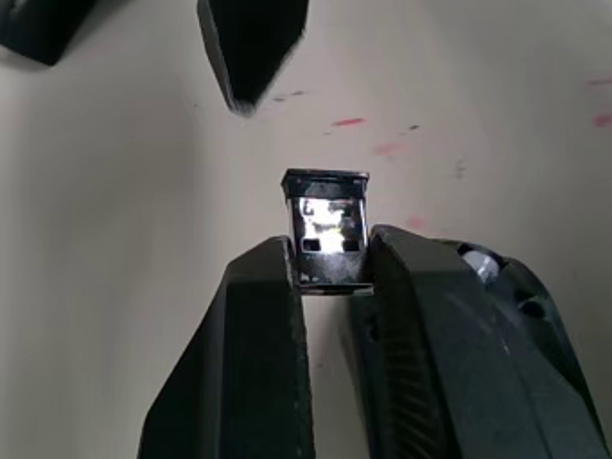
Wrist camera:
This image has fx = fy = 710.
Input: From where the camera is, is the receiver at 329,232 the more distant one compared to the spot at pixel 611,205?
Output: no
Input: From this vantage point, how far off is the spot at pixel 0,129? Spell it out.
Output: twenty-nine centimetres
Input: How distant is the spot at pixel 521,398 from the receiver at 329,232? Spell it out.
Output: four centimetres
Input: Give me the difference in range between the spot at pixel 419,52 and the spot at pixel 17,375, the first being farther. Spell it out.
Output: seven centimetres
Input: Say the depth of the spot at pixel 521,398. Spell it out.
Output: seven centimetres
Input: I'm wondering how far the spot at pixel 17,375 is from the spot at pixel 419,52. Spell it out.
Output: twenty centimetres
